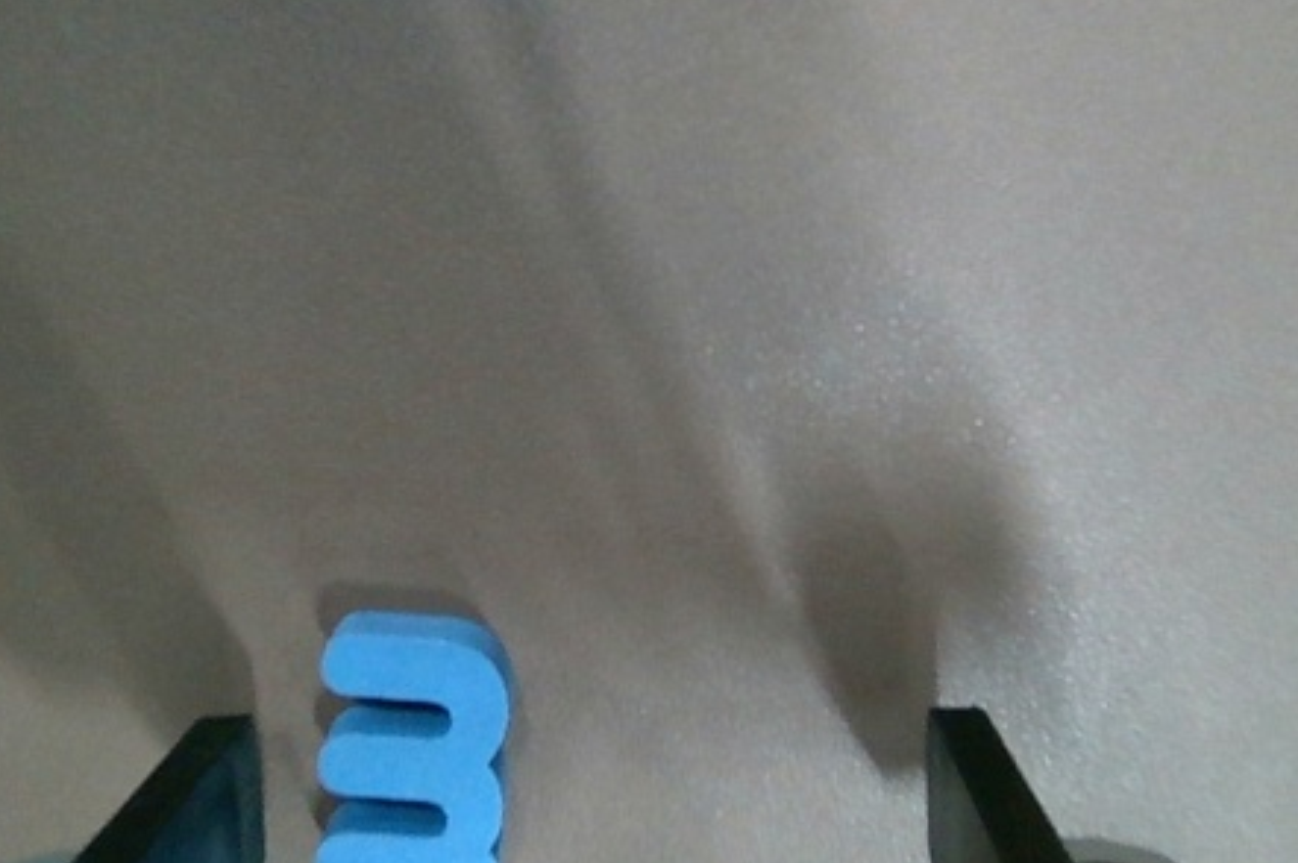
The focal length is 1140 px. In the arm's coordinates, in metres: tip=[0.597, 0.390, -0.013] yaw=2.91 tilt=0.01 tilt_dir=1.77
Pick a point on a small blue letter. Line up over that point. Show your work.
Small blue letter: at (412, 755)
Where the gripper would land: (595, 726)
Offset right in the image ≈ -0.023 m
Offset up in the image ≈ 0.005 m (measured parallel to the ground, though from here the point appears below the landing spot)
Image right, in the arm's axes = (cos(yaw), sin(yaw)) = (cos(2.91), sin(2.91)) = (-0.973, 0.230)
Image up, in the arm's axes = (-sin(yaw), cos(yaw)) = (-0.230, -0.973)
Move = offset right * image right + offset up * image up = -0.023 * (-0.973, 0.230) + 0.005 * (-0.230, -0.973) = (0.021, -0.010) m
New position = tip + move = (0.597, 0.390) + (0.021, -0.010) = (0.618, 0.380) m
Length of the move = sqrt(0.021^2 + (-0.010)^2) = 0.023 m
Lined up already (within 0.02 m)? 0.023 >= 0.02, so no
